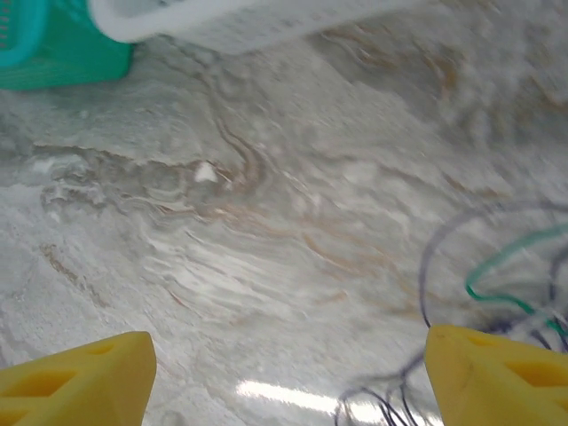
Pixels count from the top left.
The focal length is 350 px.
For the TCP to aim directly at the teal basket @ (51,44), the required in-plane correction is 174 mm left and 77 mm up.
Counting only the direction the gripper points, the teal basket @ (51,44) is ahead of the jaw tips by 216 mm.
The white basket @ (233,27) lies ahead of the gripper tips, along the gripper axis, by 189 mm.
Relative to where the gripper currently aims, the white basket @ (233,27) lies 34 mm left and 86 mm up.
